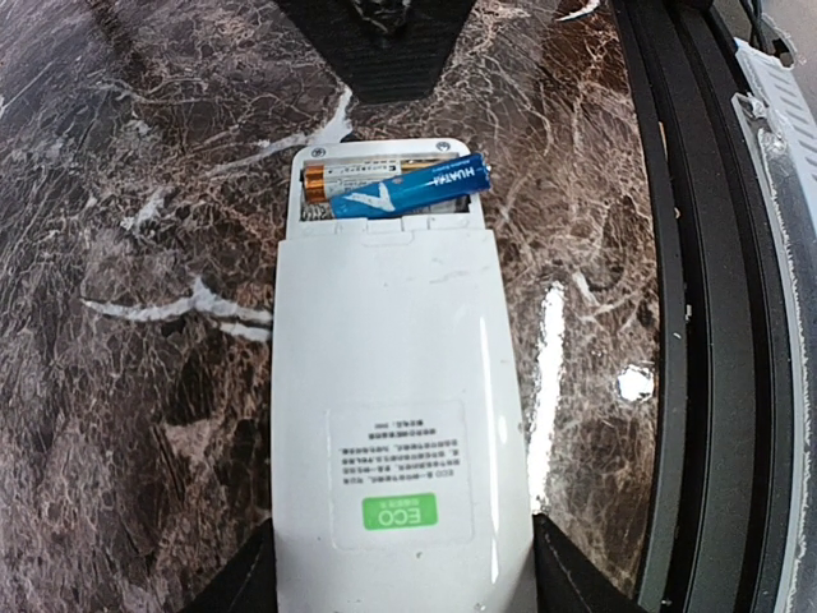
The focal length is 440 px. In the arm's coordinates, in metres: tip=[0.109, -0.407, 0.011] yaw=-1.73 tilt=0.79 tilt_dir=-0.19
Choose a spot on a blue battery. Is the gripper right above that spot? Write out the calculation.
Blue battery: pixel (452, 179)
Going straight down, the gripper lands at: (408, 540)
Gap right in the image ≈ 0.013 m
Gap up in the image ≈ 0.086 m
Image right, in the arm's axes = (cos(yaw), sin(yaw)) = (cos(-1.73), sin(-1.73)) = (-0.159, -0.987)
Image up, in the arm's axes = (-sin(yaw), cos(yaw)) = (0.987, -0.159)
Move = gap right × image right + gap up × image up = 0.013 × (-0.159, -0.987) + 0.086 × (0.987, -0.159) = (0.083, -0.027) m
Goal = tip + move = (0.109, -0.407) + (0.083, -0.027) = (0.192, -0.434) m
Distance to move = √(0.083² + (-0.027)²) = 0.087 m
Lined up (within 0.02 m)? 0.087 ≥ 0.02, so no
